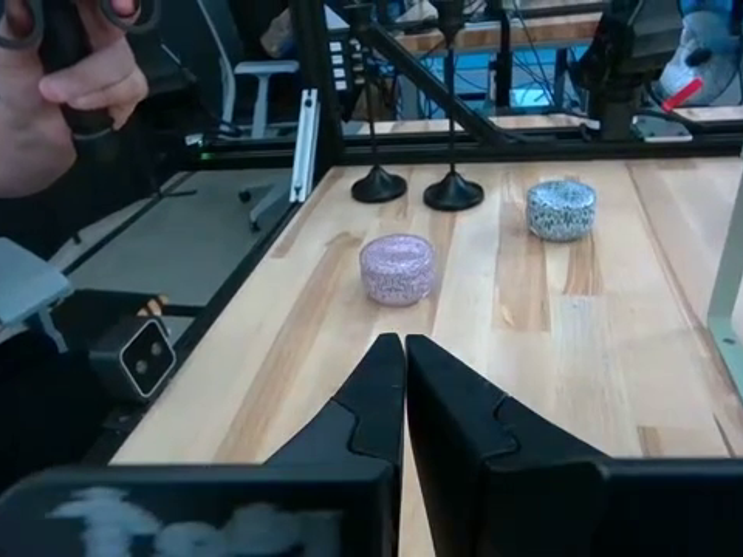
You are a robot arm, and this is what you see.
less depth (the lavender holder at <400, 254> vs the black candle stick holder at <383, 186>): The lavender holder.
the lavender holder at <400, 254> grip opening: 60 millimeters.
